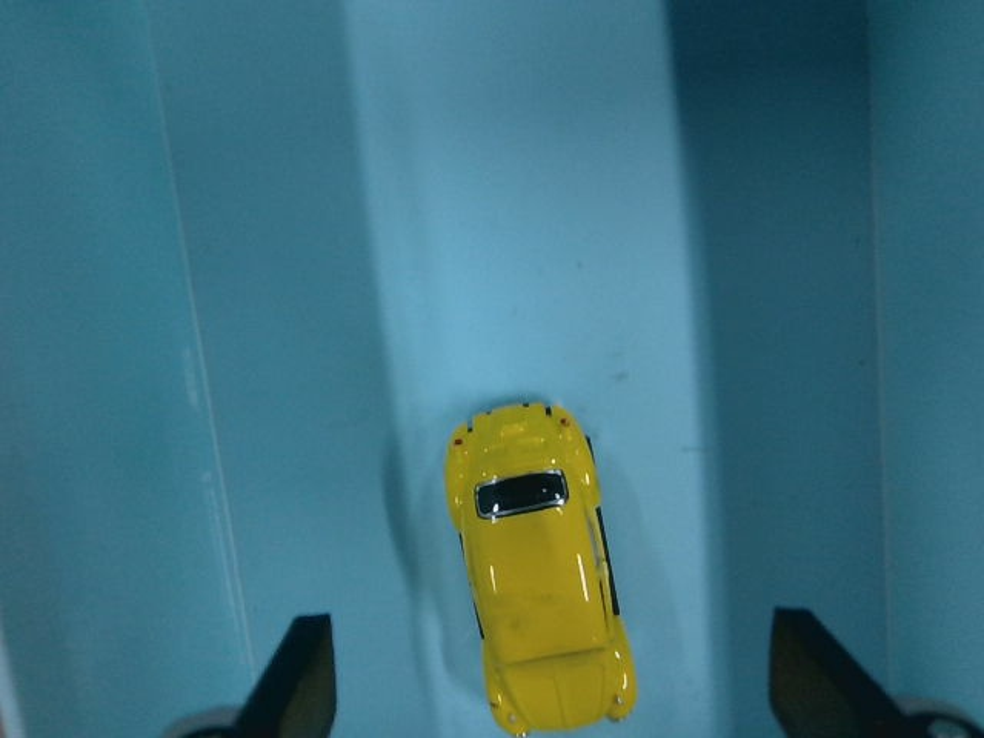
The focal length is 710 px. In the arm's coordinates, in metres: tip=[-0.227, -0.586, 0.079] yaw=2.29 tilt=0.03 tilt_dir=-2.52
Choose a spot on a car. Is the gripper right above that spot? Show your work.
Car: at (520, 477)
Going straight down, the gripper lands at: (538, 566)
Offset right in the image ≈ -0.005 m
Offset up in the image ≈ 0.024 m
Image right, in the arm's axes = (cos(yaw), sin(yaw)) = (cos(2.29), sin(2.29)) = (-0.659, 0.752)
Image up, in the arm's axes = (-sin(yaw), cos(yaw)) = (-0.752, -0.659)
Move = offset right × image right + offset up × image up = -0.005 × (-0.659, 0.752) + 0.024 × (-0.752, -0.659) = (-0.015, -0.020) m
Target = tip + move = (-0.227, -0.586) + (-0.015, -0.020) = (-0.242, -0.606) m
Distance to move = √((-0.015)² + (-0.020)²) = 0.025 m
Lined up (within 0.02 m)? 0.025 ≥ 0.02, so no
